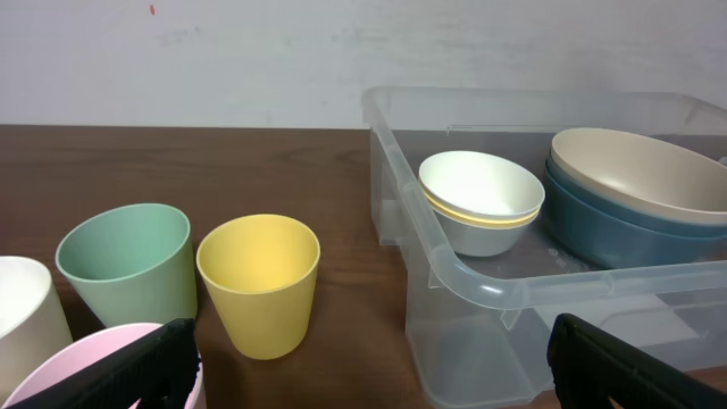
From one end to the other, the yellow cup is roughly 4.0 in.
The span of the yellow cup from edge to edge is 2.7 in.
